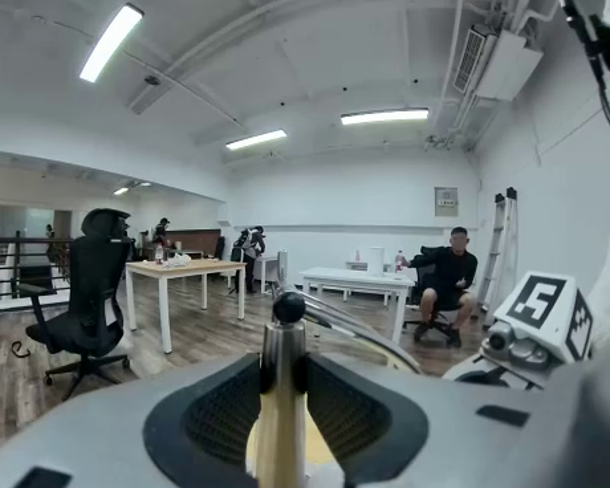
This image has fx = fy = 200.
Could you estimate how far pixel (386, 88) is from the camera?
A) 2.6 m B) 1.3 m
A)
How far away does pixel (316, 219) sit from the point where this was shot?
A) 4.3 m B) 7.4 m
A)
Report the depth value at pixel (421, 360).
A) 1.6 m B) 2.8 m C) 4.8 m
A)
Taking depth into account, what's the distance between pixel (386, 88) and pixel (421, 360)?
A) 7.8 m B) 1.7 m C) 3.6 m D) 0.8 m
C)
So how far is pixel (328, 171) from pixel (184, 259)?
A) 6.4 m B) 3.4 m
B)
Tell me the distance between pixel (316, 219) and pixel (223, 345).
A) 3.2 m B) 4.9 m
A)
